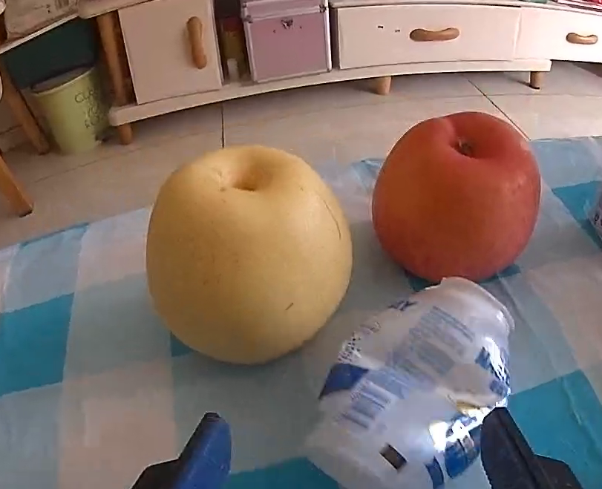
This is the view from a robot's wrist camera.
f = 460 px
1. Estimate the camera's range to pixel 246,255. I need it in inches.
around 5 in
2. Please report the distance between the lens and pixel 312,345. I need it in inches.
around 7 in
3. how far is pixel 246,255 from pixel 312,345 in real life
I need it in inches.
around 2 in
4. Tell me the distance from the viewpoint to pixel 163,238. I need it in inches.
around 6 in
